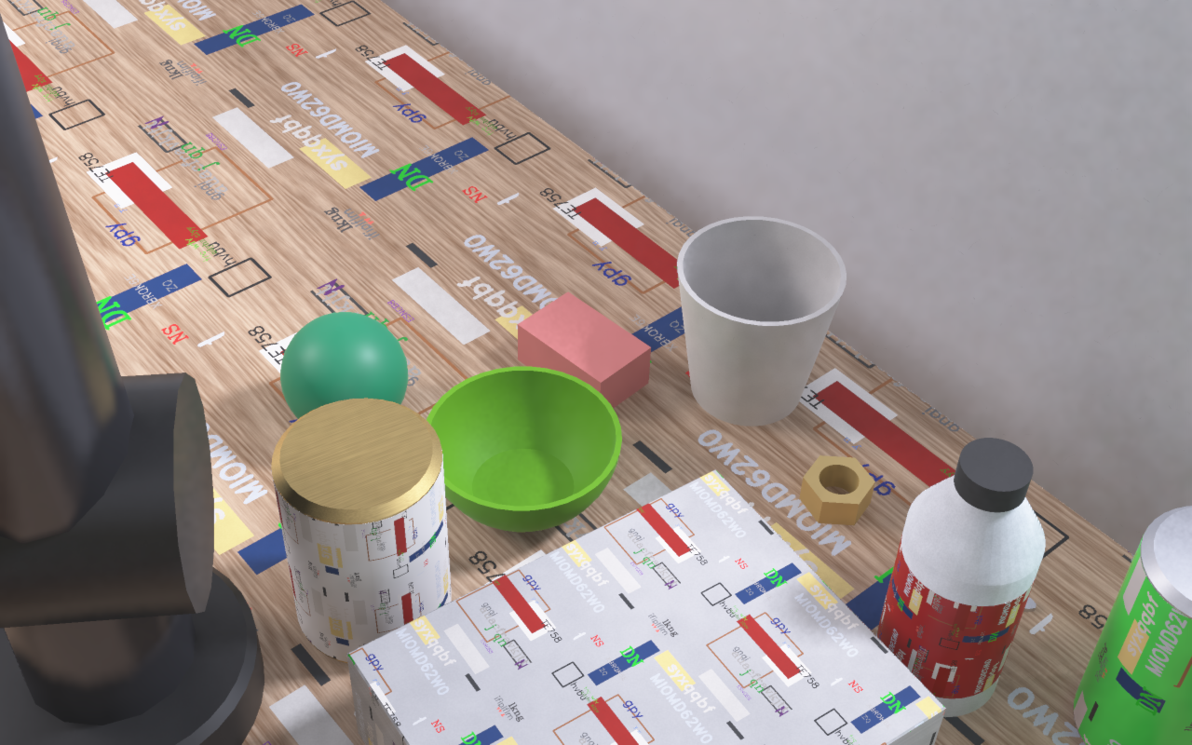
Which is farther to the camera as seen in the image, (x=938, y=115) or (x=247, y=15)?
(x=247, y=15)

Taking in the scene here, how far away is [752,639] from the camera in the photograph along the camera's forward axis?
65.8cm

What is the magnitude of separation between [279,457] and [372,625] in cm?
9.0

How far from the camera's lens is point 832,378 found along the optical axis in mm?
865

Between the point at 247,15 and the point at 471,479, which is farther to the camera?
the point at 247,15

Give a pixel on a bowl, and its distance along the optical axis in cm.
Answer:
(525, 447), 81.4 cm

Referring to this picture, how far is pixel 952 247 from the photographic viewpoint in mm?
959

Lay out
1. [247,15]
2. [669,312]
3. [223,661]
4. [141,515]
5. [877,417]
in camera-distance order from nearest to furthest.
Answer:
[141,515] < [223,661] < [877,417] < [669,312] < [247,15]

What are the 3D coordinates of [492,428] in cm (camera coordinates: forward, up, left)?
(81.0, -3.0, 5.5)

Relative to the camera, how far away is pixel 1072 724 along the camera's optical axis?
0.704 m

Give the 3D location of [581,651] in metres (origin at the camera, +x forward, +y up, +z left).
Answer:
(0.651, -0.119, 0.006)

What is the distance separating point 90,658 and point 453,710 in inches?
5.81

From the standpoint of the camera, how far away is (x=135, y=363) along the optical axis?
2.818 feet

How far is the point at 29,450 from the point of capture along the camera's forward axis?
1.703 ft

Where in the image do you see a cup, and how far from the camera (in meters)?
(755,288), 0.853 meters

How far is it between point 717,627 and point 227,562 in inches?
10.03

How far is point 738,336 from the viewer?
30.63 inches

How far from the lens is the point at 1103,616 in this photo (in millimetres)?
749

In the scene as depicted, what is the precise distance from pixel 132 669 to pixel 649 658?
215mm
